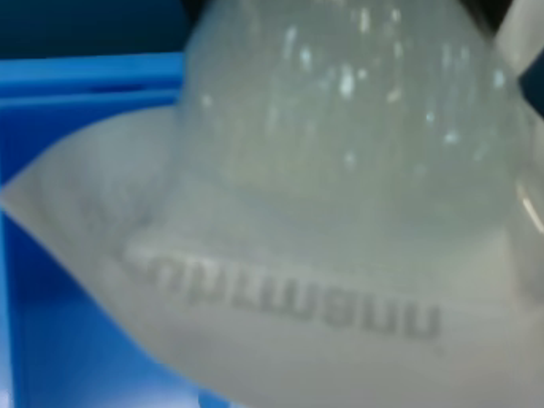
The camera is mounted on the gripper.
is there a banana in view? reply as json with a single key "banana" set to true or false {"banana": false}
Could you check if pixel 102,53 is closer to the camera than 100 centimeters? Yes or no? Yes.
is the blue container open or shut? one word open
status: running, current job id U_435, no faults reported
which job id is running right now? job U_435
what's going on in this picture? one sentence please a blurry close-up of a whitish, see-through plastic-looking item with faint grey lettering, in front of a blue bin.
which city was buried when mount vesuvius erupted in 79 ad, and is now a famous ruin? pompeii was buried by that eruption.
